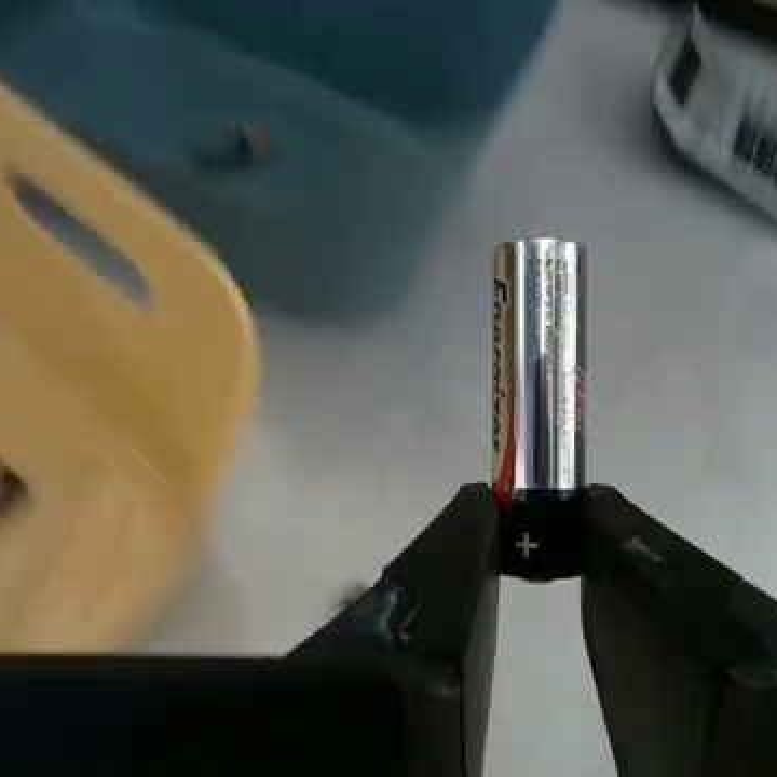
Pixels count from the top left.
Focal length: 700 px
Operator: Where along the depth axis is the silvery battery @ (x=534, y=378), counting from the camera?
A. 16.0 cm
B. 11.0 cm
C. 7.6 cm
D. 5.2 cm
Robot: B.
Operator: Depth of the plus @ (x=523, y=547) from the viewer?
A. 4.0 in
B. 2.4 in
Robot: A.
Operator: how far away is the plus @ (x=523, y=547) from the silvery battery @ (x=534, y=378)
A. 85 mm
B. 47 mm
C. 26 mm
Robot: C.
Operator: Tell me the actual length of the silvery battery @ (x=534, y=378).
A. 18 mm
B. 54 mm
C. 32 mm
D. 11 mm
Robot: B.
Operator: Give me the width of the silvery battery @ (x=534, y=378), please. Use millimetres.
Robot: 14 mm
